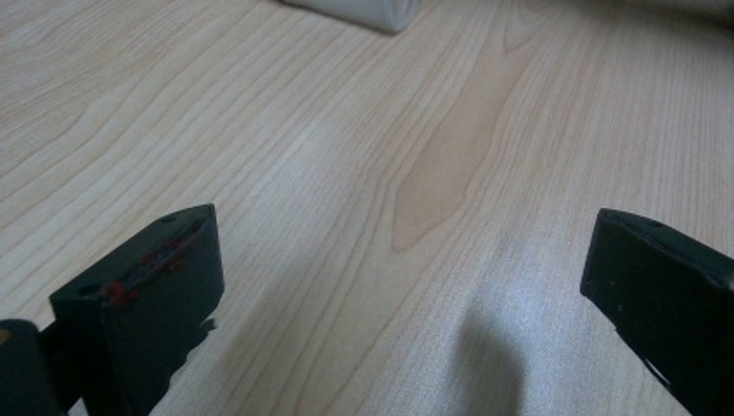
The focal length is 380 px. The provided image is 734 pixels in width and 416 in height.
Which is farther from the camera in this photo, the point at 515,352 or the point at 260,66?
the point at 260,66

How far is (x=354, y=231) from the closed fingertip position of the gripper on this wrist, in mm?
19

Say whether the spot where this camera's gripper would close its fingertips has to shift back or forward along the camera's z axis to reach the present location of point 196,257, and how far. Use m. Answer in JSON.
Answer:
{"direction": "back", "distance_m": 0.042}

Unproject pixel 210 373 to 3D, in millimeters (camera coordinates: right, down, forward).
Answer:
(-42, 44, 100)

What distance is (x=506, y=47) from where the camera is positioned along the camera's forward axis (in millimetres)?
191

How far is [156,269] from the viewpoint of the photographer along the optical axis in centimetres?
6.0

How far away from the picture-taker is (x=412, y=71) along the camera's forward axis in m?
0.174

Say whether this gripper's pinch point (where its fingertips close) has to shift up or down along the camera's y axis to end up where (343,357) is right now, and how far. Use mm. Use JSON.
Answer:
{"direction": "down", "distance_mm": 34}

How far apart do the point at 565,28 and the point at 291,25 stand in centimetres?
14.8

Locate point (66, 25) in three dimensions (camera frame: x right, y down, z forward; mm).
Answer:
(-138, -84, 171)

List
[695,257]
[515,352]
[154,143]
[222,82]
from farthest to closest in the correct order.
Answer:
[222,82] → [154,143] → [515,352] → [695,257]

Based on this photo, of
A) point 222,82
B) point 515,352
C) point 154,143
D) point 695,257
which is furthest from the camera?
point 222,82

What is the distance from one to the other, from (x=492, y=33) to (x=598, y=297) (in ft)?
0.516

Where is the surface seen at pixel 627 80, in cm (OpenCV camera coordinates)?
(12.9, -6.3, 18.5)

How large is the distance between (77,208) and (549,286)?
15.7cm

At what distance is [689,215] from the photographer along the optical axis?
0.470 ft

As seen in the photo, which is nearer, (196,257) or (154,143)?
(196,257)

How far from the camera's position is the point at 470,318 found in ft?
0.375

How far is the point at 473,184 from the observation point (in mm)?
142

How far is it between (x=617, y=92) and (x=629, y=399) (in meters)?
0.140

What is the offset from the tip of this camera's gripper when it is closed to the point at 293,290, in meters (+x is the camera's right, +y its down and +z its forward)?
(-0.032, 0.017, 0.001)

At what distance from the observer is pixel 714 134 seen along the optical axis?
16.9 centimetres

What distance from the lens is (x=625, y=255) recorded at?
78 mm

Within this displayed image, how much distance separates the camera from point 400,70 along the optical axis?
0.174 meters

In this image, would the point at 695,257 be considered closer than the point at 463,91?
Yes

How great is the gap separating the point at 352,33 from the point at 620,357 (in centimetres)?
17.2
